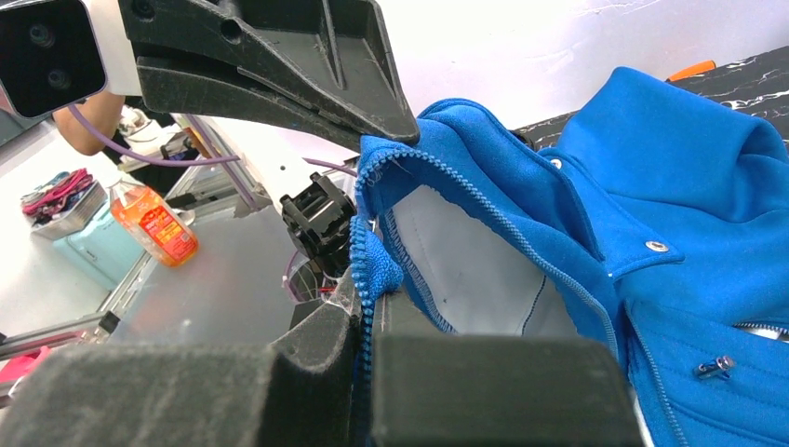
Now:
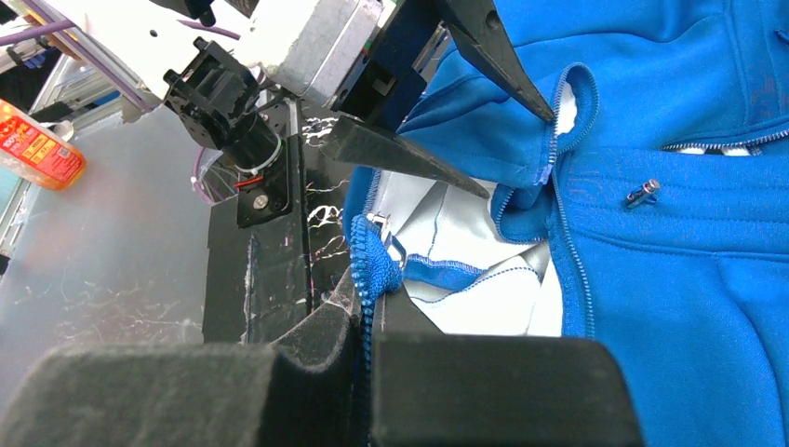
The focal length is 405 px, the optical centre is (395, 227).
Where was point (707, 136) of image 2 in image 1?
[783, 321]
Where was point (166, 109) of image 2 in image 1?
[271, 211]
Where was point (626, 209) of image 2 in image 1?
[697, 379]
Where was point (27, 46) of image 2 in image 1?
[175, 146]
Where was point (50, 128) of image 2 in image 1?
[178, 214]
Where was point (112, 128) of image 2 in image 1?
[224, 220]
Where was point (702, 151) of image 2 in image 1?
[776, 335]
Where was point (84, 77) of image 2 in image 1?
[212, 176]
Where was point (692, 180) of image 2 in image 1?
[769, 364]
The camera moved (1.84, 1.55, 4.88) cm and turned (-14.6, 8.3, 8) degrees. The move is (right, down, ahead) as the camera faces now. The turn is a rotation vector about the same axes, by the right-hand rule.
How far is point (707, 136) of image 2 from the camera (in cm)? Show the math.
Same point in image 1: (783, 321)
Lens distortion: small
Corrected for the turn = (783, 321) rotated by (14.6, -8.3, -8) degrees = (682, 168)
Shift in y = 168 − 136 = 32 px
Pixels from centre = 168 − 227 = -59 px
Depth = (focal length × move down − pixels from centre × move ahead) / shift = (405 × 1.55 − (-59) × 4.88) / 32 = (627.75 − (-287.92)) / 32 = 915.67 / 32 = 28.6 cm
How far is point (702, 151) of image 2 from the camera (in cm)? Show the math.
Same point in image 1: (776, 335)
Lens distortion: small
Corrected for the turn = (776, 335) rotated by (14.6, -8.3, -8) degrees = (676, 181)
Shift in y = 181 − 151 = 30 px
Pixels from centre = 181 − 227 = -46 px
Depth = (focal length × move down − pixels from centre × move ahead) / shift = (405 × 1.55 − (-46) × 4.88) / 30 = (627.75 − (-224.48)) / 30 = 852.23 / 30 = 28.4 cm
